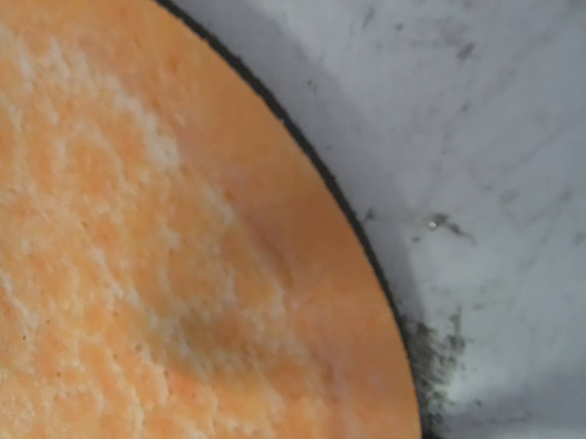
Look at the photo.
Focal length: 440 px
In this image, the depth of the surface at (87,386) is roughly 11.9 cm.
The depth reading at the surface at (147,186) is 8.9 cm.
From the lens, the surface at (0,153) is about 10.1 cm away.
